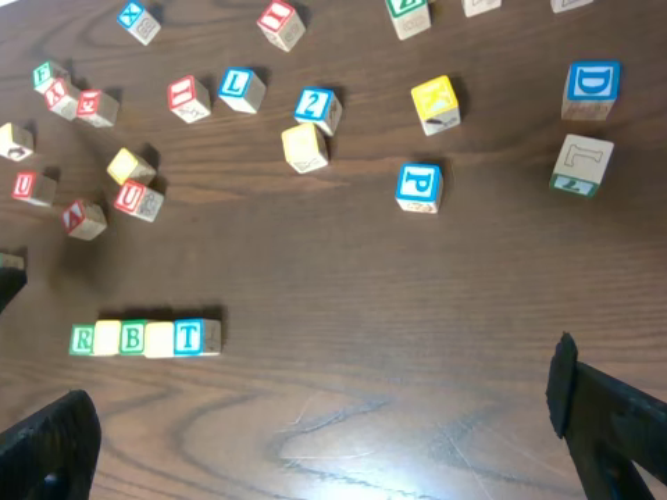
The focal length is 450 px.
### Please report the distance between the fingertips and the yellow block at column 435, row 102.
12.3 inches

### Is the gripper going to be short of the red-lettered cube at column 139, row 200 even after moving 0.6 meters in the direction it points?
Nope

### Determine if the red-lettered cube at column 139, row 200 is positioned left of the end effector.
Yep

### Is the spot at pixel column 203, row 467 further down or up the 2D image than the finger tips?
Down

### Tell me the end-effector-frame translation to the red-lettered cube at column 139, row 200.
6.7 inches to the left, 2.7 inches down and 13.6 inches forward

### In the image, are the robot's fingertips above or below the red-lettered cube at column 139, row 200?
Below

